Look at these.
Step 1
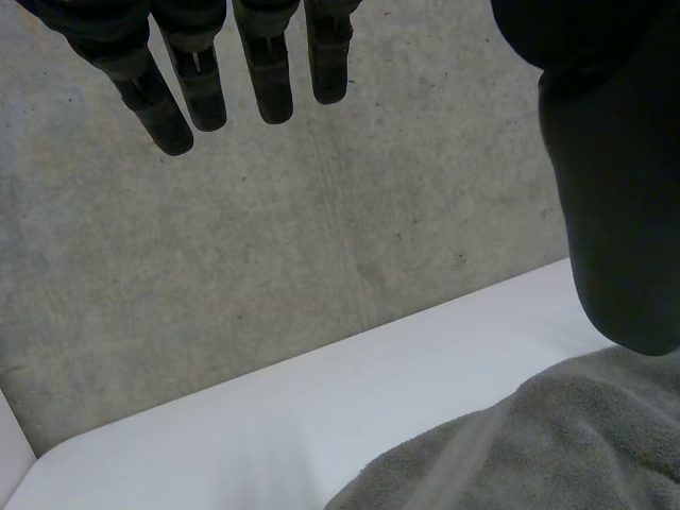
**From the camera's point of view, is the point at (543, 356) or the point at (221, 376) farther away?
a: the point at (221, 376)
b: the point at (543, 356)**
a

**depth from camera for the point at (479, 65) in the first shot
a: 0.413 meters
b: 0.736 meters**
b

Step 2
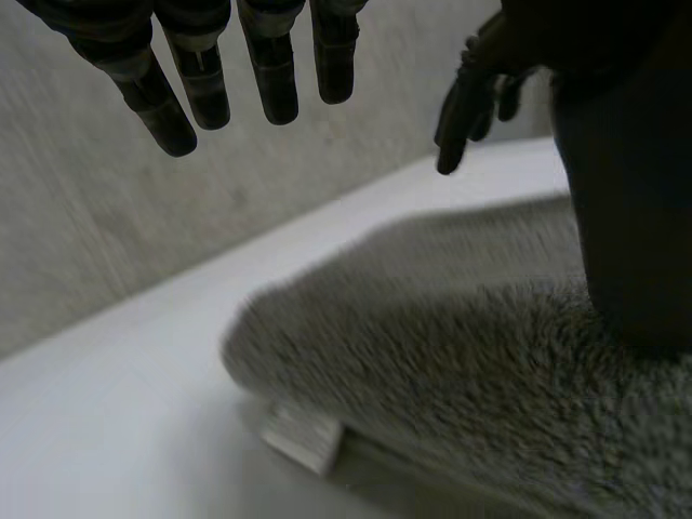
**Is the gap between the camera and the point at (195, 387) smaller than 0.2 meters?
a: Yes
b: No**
b

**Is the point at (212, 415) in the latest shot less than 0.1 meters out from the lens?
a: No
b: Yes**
a

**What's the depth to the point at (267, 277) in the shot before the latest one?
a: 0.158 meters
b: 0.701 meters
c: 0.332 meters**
b

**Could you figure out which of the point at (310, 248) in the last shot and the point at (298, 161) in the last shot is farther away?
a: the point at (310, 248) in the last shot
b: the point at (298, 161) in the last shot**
b

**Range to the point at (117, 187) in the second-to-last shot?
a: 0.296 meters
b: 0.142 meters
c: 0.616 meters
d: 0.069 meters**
c

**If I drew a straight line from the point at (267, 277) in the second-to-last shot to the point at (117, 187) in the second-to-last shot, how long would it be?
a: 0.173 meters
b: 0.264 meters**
b

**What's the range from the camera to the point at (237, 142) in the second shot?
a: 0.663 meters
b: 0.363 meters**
a

